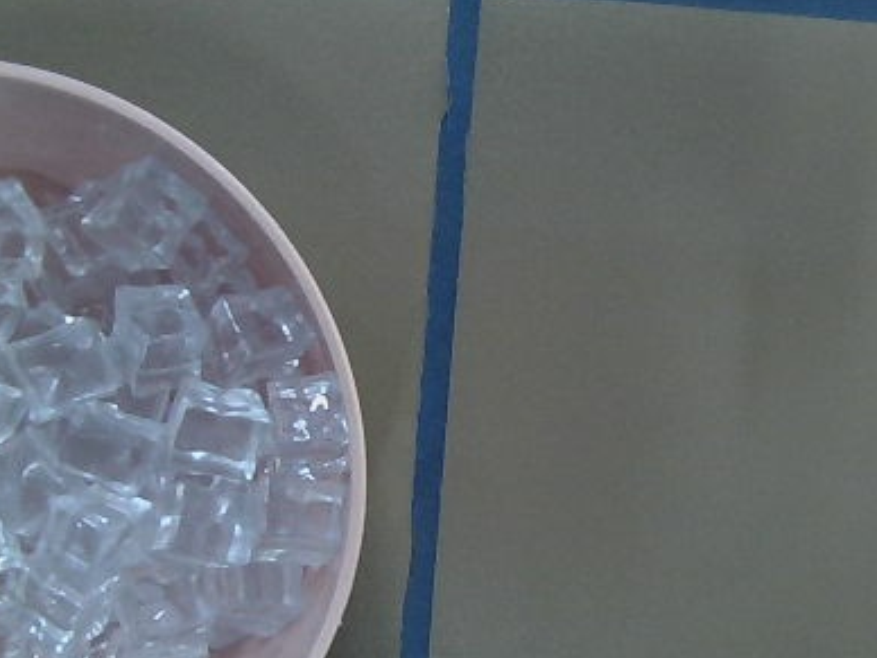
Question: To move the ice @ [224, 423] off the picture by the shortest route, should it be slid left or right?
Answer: left

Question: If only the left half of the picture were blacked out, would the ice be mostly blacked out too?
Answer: yes

